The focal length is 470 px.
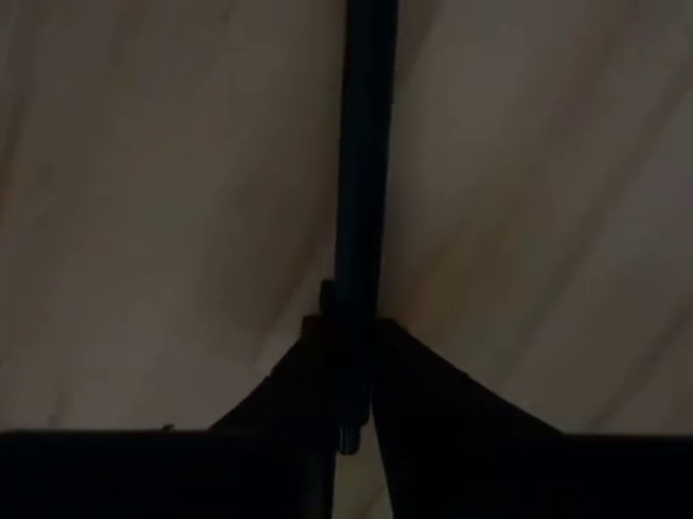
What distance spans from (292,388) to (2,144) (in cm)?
7.3

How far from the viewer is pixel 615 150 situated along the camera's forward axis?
99 millimetres

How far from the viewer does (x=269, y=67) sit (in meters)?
0.087

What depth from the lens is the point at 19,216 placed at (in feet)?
0.293

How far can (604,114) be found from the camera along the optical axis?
97 millimetres

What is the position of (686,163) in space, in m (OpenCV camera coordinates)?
(0.071, -0.020, 0.102)

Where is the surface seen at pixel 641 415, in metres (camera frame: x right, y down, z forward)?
(0.074, 0.039, 0.121)

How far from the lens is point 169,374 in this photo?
10.3 centimetres

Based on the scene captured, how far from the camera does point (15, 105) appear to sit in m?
0.083

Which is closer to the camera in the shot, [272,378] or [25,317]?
[272,378]

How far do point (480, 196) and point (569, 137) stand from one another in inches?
0.83

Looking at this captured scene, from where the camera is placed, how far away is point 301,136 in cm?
9.1

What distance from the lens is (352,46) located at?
8.4 cm

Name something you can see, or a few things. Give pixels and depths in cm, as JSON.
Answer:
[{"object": "dark pen", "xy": [360, 216], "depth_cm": 9.2}]

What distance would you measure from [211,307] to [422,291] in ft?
0.151

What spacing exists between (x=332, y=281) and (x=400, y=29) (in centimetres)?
5.1

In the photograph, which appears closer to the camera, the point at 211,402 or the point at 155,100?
the point at 155,100
